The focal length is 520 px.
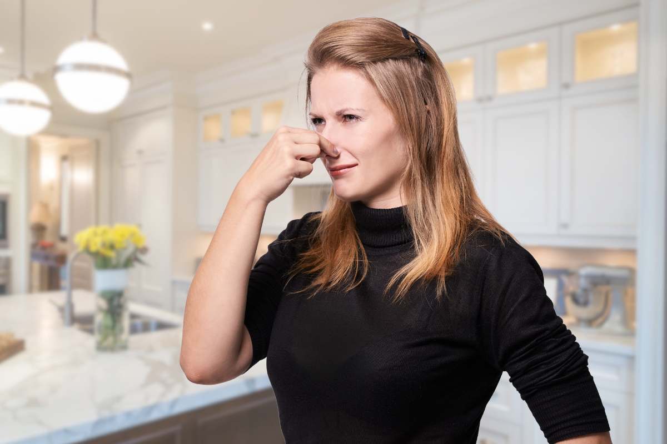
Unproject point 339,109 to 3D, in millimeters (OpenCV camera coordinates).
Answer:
(9, -167, 763)

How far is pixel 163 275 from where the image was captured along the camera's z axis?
4.85 meters

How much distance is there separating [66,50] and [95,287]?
0.94 m

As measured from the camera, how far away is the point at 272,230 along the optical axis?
422 cm

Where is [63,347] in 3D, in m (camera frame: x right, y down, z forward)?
(-1.08, 0.50, 2.06)

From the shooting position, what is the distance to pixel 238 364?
83cm

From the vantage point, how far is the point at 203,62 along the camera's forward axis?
4.36 metres

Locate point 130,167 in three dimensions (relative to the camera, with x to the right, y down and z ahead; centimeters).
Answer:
(-210, -56, 536)

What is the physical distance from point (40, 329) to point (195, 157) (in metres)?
2.75

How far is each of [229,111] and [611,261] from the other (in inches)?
128

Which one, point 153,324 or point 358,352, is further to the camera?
point 153,324

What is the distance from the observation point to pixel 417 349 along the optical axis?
716 millimetres

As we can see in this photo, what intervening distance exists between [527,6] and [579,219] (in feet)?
3.69

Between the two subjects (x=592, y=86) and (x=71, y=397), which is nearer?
(x=71, y=397)

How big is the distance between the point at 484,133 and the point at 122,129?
13.3ft

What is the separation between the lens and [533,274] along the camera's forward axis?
0.71 m

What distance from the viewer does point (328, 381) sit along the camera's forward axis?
2.45 feet

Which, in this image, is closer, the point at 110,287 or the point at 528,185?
the point at 110,287

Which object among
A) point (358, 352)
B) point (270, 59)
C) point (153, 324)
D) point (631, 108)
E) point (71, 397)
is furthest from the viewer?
point (270, 59)

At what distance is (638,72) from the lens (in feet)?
7.47

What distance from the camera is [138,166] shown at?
5203 millimetres

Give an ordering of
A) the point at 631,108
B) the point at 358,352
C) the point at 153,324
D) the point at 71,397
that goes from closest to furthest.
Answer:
the point at 358,352 < the point at 71,397 < the point at 631,108 < the point at 153,324

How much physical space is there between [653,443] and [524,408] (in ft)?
2.00
